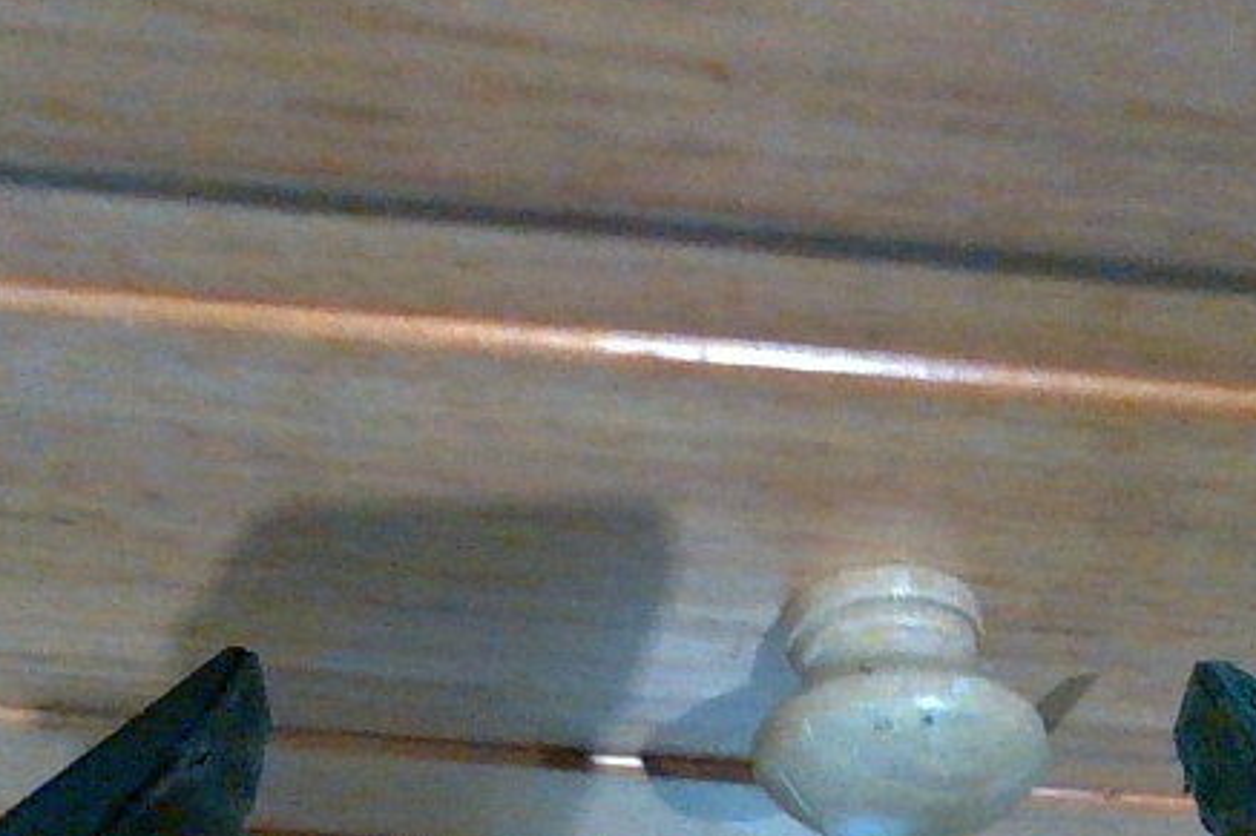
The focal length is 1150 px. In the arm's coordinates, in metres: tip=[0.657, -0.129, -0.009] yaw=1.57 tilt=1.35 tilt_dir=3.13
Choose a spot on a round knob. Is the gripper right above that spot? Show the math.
Round knob: at (898, 713)
Spot straight below the gripper: (717, 700)
Gap right in the image ≈ 0.012 m
Gap up in the image ≈ -0.009 m
Image right, in the arm's axes = (cos(yaw), sin(yaw)) = (cos(1.57), sin(1.57)) = (0.001, 1.000)
Image up, in the arm's axes = (-sin(yaw), cos(yaw)) = (-1.000, 0.001)
Move = gap right × image right + gap up × image up = 0.012 × (0.001, 1.000) + (-0.009) × (-1.000, 0.001) = (0.009, 0.012) m
New position = tip + move = (0.657, -0.129) + (0.009, 0.012) = (0.666, -0.117) m
Length of the move = √(0.009² + 0.012²) = 0.015 m
Lined up (within 0.02 m)? 0.015 < 0.02, so yes
